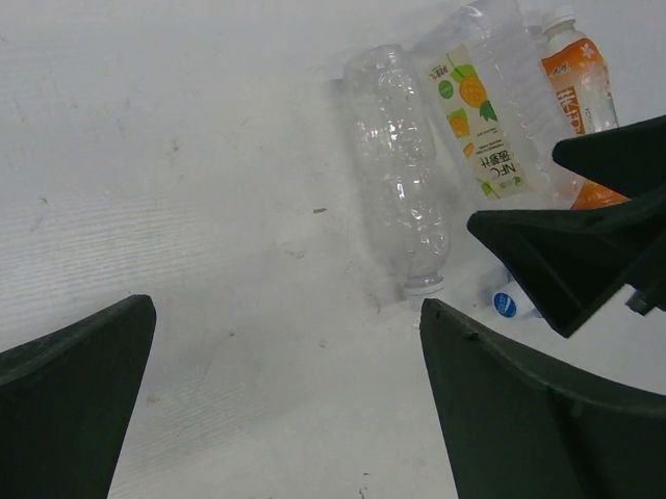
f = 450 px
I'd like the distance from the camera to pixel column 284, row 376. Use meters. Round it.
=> Roughly 0.35 meters
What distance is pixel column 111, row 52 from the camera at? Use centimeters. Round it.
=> Roughly 31 centimeters
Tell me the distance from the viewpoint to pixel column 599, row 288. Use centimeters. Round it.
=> Roughly 22 centimeters
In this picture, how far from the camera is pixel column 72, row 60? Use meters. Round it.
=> Roughly 0.30 meters
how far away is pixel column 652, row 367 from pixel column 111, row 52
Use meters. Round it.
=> Roughly 0.67 meters
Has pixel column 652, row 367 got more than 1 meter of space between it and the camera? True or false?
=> False
